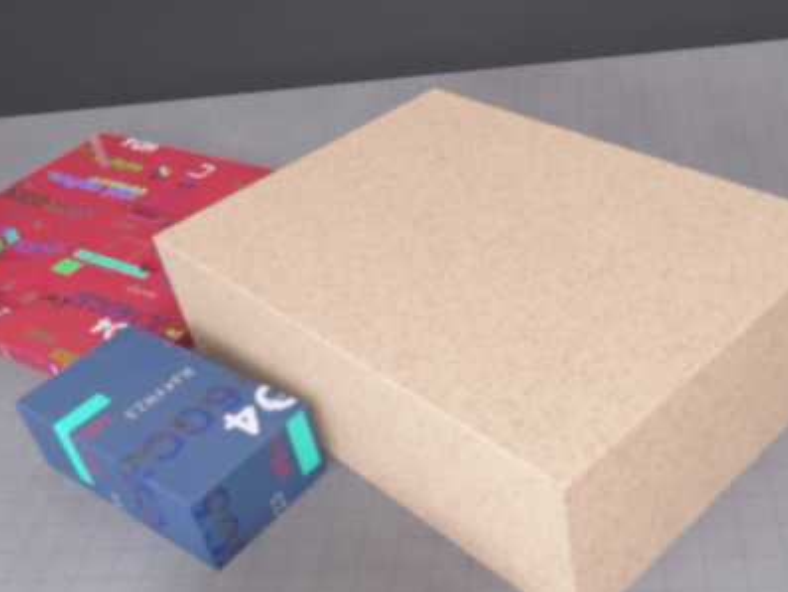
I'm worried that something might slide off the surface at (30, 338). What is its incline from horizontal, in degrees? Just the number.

0

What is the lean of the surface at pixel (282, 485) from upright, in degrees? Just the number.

0

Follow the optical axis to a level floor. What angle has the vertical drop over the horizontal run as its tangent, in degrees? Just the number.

34

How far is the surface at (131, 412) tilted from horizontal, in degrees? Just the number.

0

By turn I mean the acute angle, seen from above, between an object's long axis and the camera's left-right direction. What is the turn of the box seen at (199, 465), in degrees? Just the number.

41

